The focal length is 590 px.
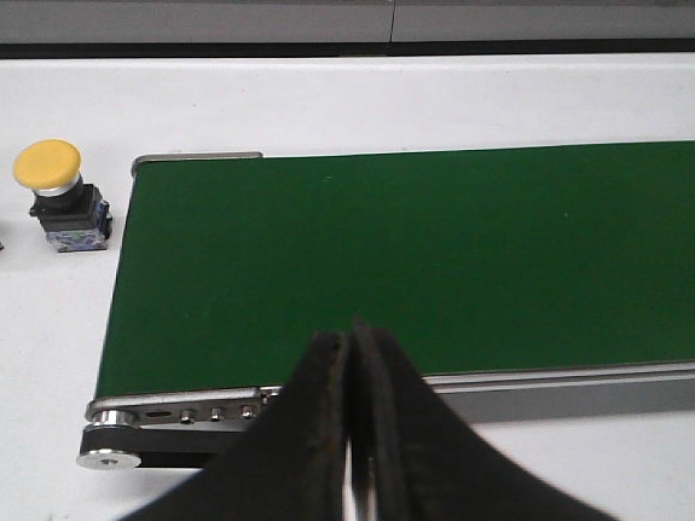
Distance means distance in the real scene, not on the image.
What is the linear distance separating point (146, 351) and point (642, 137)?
1.366 feet

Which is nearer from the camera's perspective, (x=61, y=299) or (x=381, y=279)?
(x=381, y=279)

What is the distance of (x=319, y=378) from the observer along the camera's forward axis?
0.09m

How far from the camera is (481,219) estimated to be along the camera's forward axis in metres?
0.35

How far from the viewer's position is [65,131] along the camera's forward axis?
47.1 centimetres

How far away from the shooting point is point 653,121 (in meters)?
0.50

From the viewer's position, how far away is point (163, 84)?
0.51m

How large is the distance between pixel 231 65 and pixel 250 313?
297 millimetres

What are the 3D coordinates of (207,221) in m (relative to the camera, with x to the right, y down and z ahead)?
(-0.081, -0.022, 0.341)

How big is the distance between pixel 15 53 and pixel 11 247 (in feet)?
0.70

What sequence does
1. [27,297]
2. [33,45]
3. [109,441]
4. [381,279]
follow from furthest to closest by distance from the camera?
[33,45], [27,297], [381,279], [109,441]

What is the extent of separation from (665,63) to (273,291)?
1.455 ft

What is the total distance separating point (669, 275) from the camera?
329 millimetres

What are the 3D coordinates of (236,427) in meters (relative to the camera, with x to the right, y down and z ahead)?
(-0.055, 0.082, 0.296)

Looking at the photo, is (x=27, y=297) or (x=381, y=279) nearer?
(x=381, y=279)

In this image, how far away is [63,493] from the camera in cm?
32.4

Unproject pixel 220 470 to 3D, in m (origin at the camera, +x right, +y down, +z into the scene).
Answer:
(-0.014, 0.023, 0.067)

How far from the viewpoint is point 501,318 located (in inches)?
12.23

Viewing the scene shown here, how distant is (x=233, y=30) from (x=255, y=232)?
0.858 ft

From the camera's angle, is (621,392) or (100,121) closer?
(621,392)

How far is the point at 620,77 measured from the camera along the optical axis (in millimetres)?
526

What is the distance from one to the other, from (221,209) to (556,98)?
1.054ft

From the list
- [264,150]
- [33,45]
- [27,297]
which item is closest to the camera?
[27,297]
